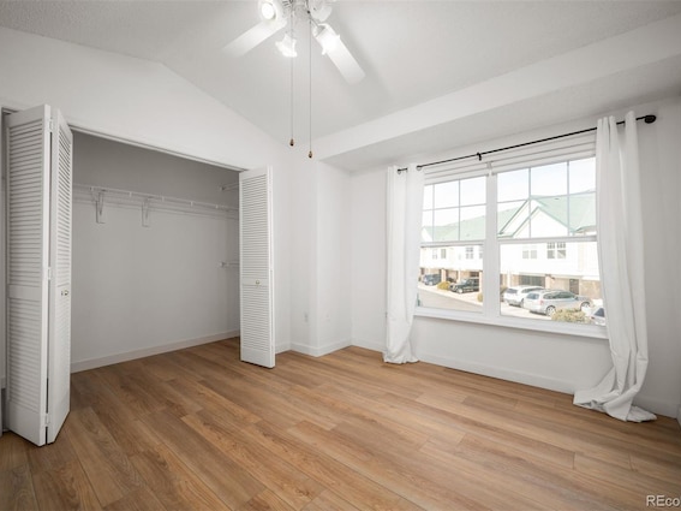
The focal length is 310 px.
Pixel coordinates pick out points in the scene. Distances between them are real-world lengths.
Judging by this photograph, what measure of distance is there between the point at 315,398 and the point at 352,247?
2.11 m

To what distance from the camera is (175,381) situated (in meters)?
3.01

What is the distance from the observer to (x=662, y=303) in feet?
7.77

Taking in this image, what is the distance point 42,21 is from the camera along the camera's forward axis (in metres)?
2.17

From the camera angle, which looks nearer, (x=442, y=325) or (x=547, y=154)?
(x=547, y=154)

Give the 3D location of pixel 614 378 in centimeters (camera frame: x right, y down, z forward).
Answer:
(214, 96, 245)

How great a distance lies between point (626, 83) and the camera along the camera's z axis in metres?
2.19

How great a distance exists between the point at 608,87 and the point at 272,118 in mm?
3021

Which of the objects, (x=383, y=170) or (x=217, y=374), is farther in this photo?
(x=383, y=170)

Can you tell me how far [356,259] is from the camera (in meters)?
4.22

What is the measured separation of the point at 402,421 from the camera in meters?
2.28

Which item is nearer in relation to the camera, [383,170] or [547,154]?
[547,154]

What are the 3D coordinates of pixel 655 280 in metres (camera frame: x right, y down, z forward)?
(2.40, 0.19, 2.39)

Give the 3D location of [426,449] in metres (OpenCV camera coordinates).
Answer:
(0.54, 1.20, 1.95)

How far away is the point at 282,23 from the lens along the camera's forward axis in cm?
182

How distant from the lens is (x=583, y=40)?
7.03ft

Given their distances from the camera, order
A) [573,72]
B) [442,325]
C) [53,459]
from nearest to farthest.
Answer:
1. [53,459]
2. [573,72]
3. [442,325]

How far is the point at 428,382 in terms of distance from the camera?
299cm

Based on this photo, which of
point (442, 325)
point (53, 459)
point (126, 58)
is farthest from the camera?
point (442, 325)

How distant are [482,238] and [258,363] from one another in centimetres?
276

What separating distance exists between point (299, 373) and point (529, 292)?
7.94ft

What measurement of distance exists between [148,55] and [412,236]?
10.1 feet

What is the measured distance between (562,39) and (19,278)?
3.99 m
